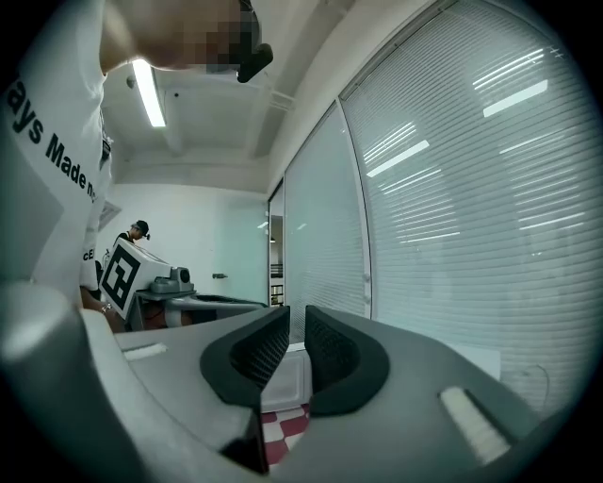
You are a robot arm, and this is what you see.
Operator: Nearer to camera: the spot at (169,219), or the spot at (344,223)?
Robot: The spot at (344,223)
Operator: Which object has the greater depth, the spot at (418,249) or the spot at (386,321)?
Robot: The spot at (386,321)
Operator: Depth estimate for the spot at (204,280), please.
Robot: 1.94 metres
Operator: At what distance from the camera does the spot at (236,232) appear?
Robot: 2.25 metres
